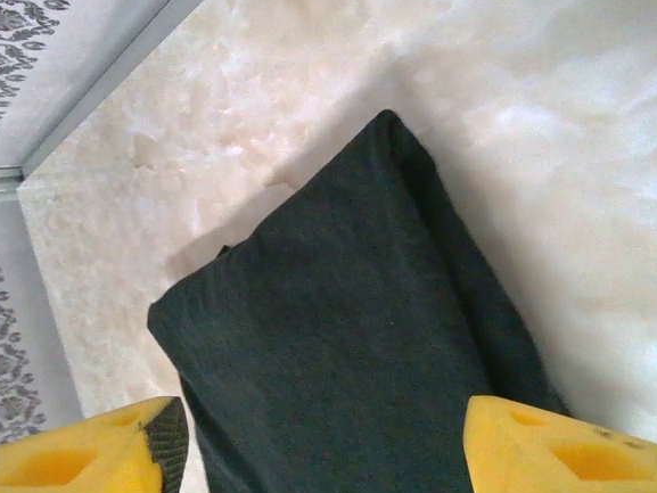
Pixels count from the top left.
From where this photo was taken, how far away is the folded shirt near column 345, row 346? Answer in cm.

Approximately 20.3 cm

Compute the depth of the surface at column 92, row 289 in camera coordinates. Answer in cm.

Approximately 47.5 cm

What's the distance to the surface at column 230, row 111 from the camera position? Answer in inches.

Approximately 10.3 in

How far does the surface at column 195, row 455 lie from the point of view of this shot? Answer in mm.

Approximately 395 mm

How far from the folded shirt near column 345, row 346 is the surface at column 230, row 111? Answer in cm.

Approximately 15.2 cm

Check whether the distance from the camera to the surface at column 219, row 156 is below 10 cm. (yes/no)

No

